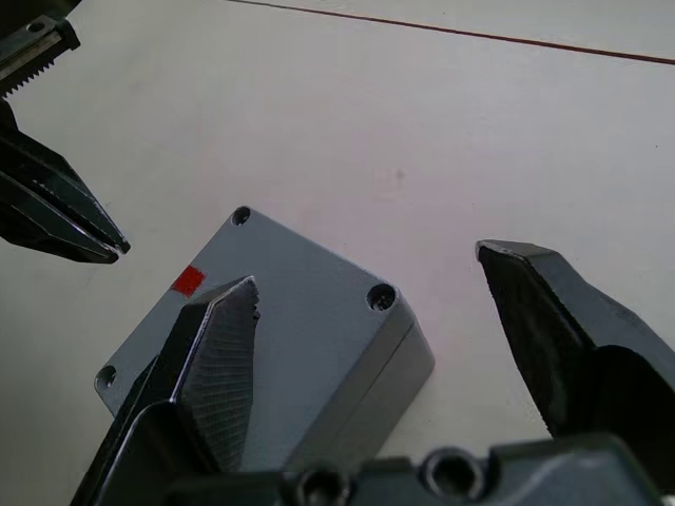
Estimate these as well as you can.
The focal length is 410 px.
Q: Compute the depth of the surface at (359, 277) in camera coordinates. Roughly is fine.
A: Somewhere near 11 centimeters.
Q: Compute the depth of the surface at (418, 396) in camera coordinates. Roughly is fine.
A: Somewhere near 15 centimeters.
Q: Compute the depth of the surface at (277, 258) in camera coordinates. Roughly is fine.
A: Somewhere near 13 centimeters.
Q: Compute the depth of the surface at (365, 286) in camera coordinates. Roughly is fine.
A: Somewhere near 11 centimeters.
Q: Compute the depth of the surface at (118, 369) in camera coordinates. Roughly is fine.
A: Somewhere near 13 centimeters.
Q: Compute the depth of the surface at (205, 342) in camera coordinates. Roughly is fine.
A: Somewhere near 7 centimeters.
